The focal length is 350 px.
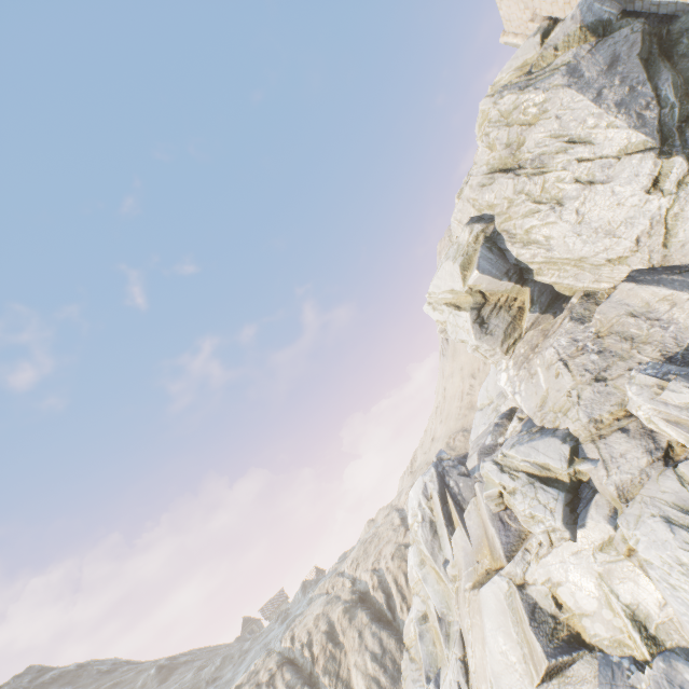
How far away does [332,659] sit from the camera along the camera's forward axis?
2689cm

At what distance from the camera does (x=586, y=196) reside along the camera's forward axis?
17.3 m

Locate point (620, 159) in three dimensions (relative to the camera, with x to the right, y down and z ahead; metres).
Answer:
(12.67, -8.50, 15.79)

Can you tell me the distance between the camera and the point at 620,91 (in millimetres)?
16151

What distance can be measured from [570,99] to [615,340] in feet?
40.0

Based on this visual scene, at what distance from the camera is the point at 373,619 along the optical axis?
27.9 m

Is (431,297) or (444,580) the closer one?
(444,580)

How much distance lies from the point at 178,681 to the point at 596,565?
235ft

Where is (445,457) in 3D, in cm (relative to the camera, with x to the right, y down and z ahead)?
(728, 808, 2466)

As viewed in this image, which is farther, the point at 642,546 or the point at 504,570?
the point at 504,570

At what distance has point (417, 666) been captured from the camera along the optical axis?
20769 millimetres

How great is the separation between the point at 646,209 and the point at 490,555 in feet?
61.0

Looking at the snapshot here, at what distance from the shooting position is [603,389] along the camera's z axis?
52.9 feet

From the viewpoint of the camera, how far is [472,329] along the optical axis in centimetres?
2439

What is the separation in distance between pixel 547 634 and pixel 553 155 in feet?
73.6

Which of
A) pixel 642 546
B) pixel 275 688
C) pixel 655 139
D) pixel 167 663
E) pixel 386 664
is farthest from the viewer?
pixel 167 663

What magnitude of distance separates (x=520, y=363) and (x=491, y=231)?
900cm

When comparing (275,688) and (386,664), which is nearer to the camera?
(386,664)

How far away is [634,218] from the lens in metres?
16.1

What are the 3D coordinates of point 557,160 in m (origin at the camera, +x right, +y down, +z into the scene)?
(11.32, -9.76, 18.23)

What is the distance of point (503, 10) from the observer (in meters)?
26.3

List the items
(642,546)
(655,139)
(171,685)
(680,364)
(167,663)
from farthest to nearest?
(167,663) → (171,685) → (655,139) → (680,364) → (642,546)

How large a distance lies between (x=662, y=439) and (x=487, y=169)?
58.9 ft
